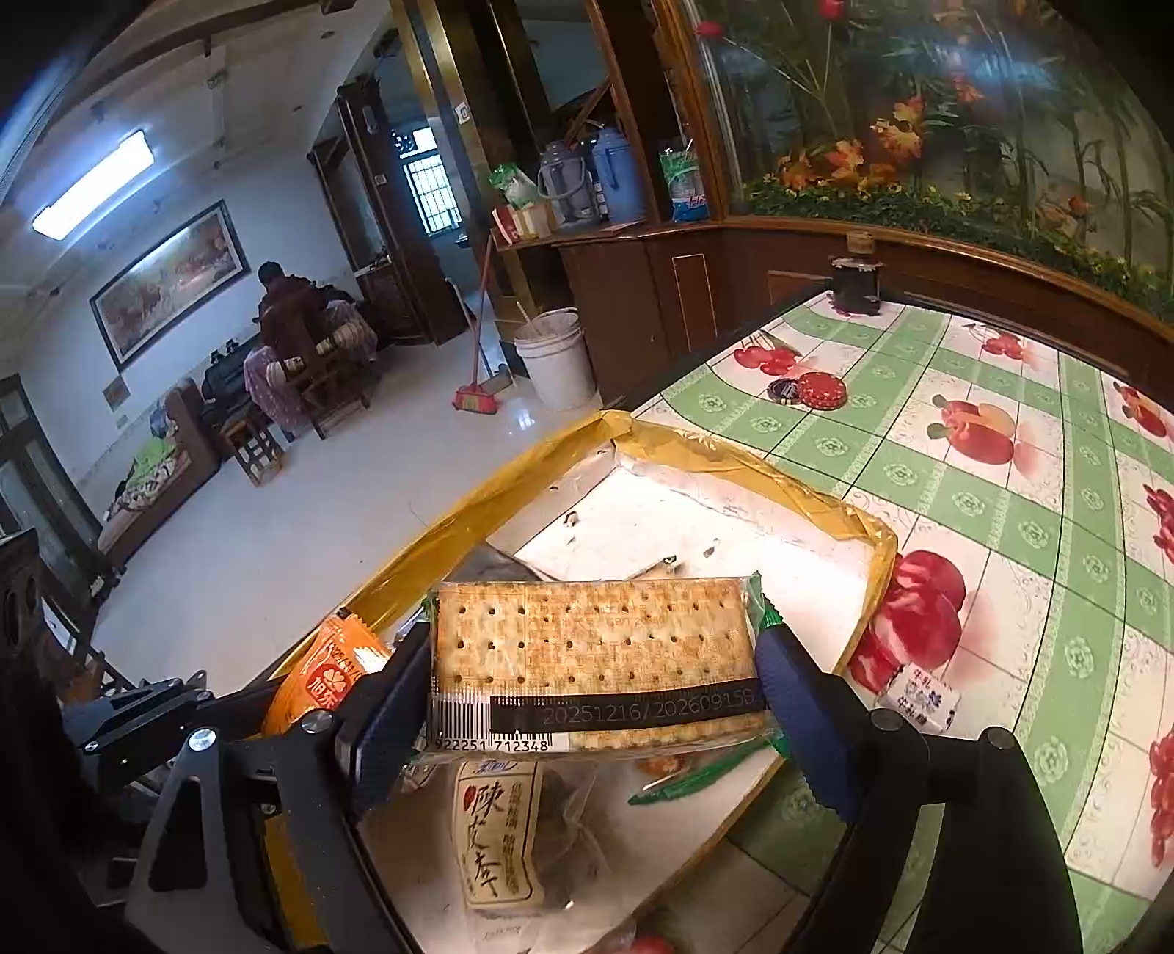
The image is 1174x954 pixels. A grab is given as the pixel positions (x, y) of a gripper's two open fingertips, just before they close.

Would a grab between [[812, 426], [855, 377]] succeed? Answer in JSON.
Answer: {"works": false, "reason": "slips"}

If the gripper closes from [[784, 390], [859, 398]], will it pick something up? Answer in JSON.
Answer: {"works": true}

